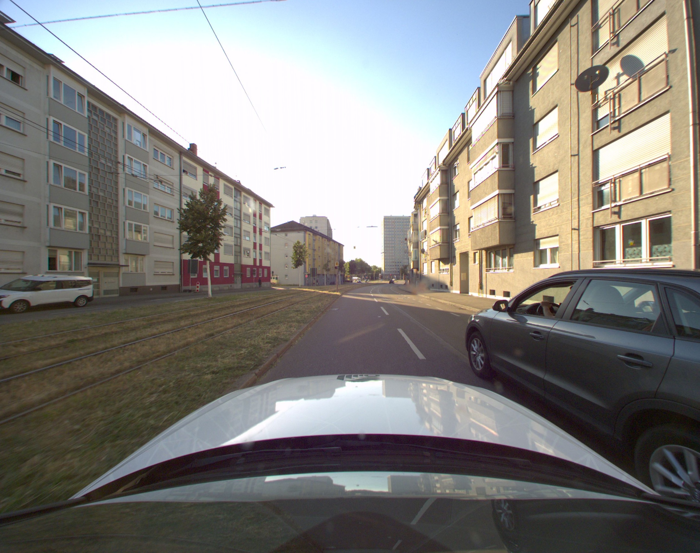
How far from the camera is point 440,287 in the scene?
27290 mm

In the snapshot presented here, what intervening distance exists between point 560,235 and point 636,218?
9.39ft

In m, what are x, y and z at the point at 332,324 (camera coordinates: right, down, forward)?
(-0.74, 1.60, 8.48)

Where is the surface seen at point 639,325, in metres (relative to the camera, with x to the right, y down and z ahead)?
(2.15, 0.38, 1.99)

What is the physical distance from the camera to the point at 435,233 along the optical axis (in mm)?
25912

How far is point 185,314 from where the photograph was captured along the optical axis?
1100 centimetres

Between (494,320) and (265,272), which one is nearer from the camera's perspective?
(494,320)

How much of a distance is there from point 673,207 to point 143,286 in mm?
32514

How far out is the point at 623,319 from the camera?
202 cm

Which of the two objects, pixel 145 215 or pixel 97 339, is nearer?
pixel 97 339

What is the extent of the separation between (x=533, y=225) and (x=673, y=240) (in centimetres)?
577

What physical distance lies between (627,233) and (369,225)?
28.0 m

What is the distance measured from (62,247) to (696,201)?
29.9 meters

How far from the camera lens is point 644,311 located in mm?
1833

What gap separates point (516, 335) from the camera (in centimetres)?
296

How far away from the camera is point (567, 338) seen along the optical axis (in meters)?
2.23

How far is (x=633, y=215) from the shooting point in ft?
26.2

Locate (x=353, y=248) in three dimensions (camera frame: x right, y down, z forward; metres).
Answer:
(-0.21, -3.56, 35.33)

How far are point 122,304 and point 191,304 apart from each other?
6.51 m

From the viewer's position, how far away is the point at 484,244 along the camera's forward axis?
15.6 metres

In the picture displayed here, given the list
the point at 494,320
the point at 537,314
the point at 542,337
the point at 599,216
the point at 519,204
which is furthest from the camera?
the point at 519,204

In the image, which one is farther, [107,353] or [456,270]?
[456,270]

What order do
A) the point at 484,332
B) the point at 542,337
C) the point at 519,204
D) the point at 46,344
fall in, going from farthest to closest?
the point at 519,204
the point at 46,344
the point at 484,332
the point at 542,337
